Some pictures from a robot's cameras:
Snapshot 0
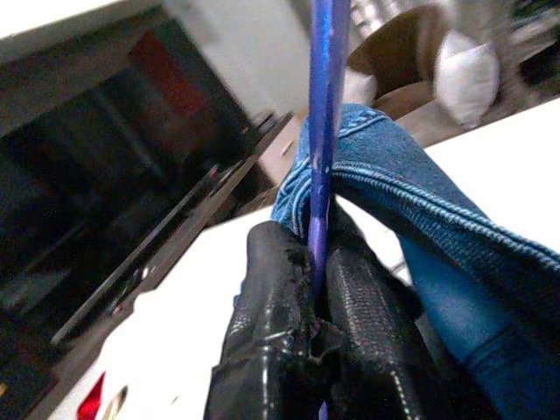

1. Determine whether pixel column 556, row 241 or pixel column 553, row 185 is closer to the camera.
pixel column 556, row 241
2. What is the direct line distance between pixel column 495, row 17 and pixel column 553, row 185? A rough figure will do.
80 cm
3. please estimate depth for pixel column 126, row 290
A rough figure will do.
102 cm
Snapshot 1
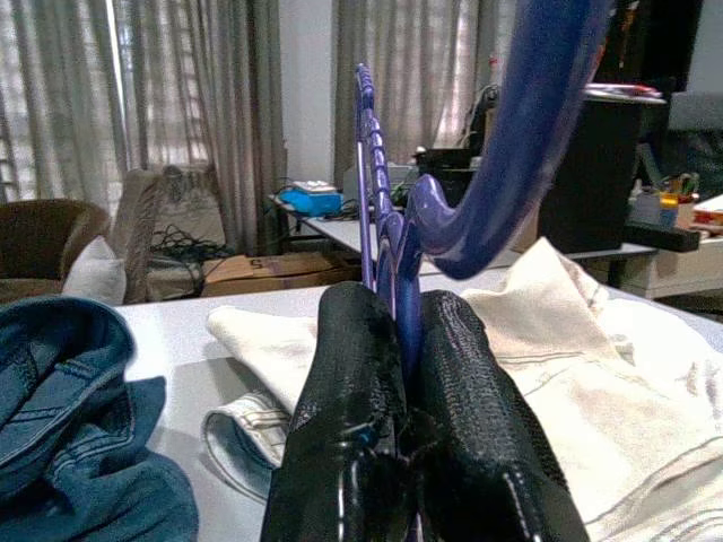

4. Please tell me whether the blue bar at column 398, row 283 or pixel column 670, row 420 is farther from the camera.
pixel column 670, row 420
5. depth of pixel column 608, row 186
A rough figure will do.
97 cm
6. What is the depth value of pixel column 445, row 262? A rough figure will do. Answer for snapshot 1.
6 cm
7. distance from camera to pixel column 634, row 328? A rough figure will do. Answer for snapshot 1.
40 cm
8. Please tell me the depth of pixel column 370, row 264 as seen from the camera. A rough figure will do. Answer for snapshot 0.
7 cm
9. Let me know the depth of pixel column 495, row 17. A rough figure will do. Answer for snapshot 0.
93 cm
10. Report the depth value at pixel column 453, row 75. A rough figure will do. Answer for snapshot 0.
103 cm
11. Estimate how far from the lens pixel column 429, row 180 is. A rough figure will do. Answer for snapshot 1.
7 cm
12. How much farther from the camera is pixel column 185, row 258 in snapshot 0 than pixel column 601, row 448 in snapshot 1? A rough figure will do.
42 cm
